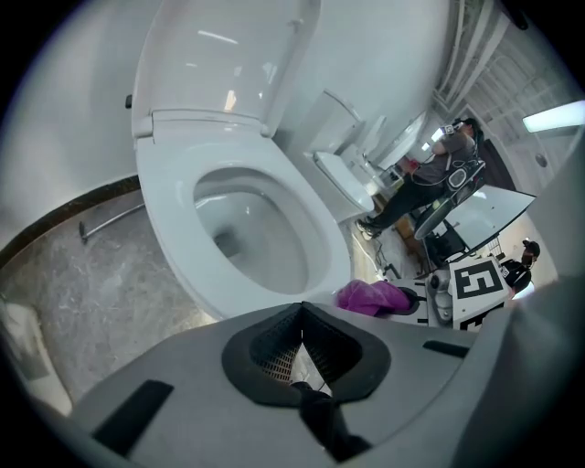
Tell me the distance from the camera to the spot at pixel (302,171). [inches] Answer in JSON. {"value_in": 30}
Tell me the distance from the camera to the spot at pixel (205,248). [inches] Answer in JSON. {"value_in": 7}
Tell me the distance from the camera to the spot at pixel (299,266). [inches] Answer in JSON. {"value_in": 15}
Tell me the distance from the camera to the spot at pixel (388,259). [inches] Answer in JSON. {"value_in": 63}
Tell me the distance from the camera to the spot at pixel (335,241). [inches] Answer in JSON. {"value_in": 13}
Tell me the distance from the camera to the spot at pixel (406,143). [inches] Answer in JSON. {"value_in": 125}
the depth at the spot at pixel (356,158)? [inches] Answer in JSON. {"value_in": 56}
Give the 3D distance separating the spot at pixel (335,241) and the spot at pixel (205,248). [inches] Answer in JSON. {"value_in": 11}
